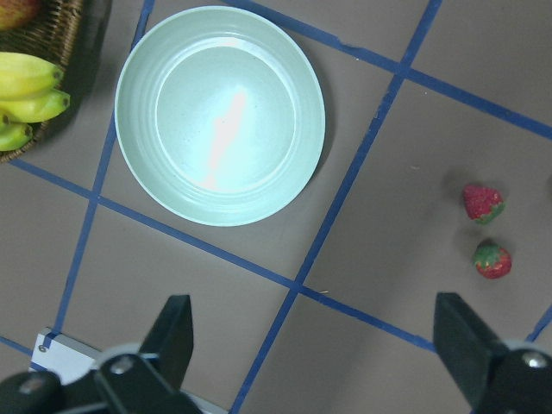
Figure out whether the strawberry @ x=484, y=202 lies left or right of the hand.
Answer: Right
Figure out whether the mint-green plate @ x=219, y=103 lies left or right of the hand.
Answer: Left
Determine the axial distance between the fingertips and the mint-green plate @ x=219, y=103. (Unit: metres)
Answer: Approximately 0.241 metres
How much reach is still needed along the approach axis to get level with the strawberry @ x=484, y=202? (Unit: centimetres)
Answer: Approximately 20.0 centimetres
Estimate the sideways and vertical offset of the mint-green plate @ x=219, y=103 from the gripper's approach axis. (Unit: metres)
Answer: Left 0.077 metres / up 0.087 metres
